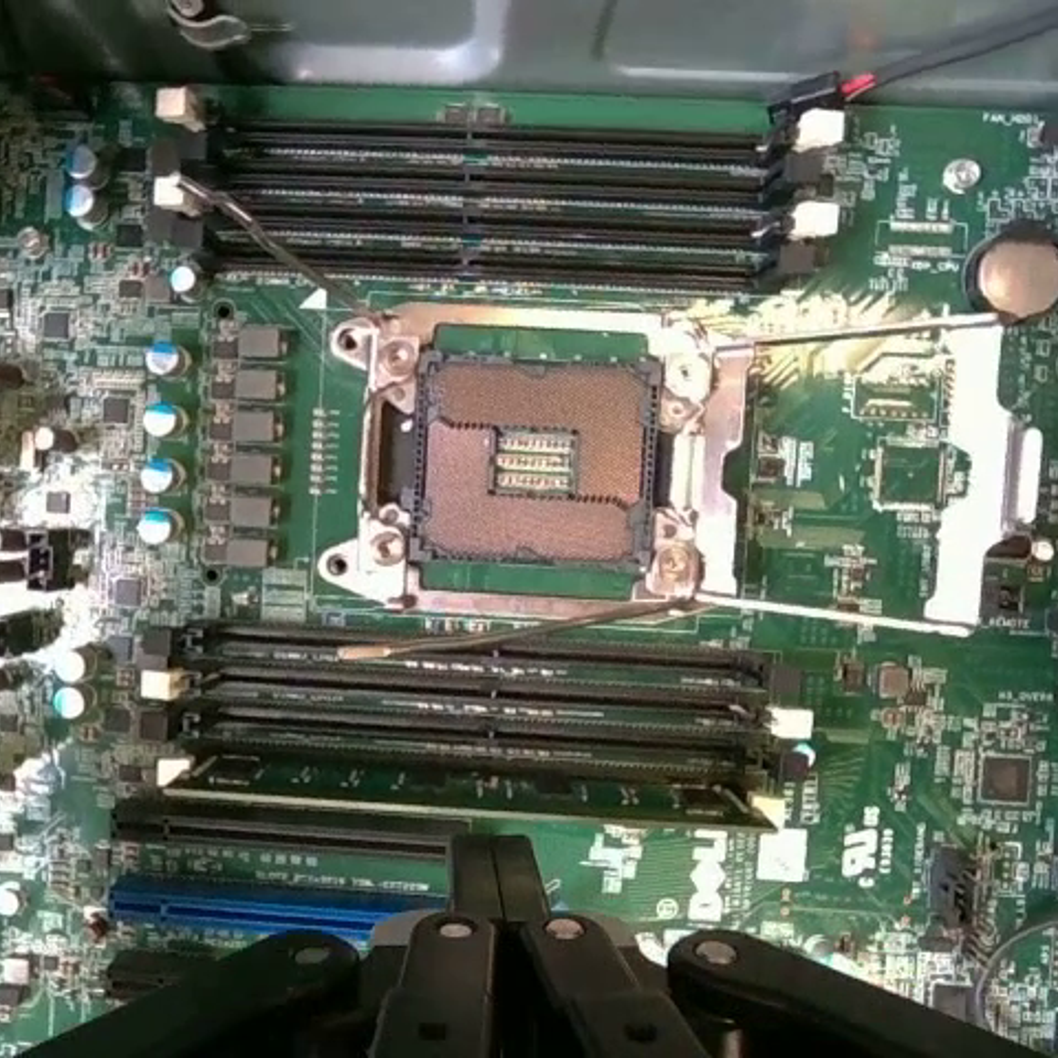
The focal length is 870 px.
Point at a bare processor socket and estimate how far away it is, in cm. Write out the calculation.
Location: (525, 455)
Endpoints: (422, 455), (654, 464)
Apparent size = √((654 − 422)² + (464 − 455)²) = 232 px
Real size ≈ 5.7 cm
Distance = focal length × real size ÷ apparent size = 870 × 5.7 ÷ 232 = 21.4 cm
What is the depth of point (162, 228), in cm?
21.1
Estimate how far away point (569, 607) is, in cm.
21.6
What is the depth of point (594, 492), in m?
0.214
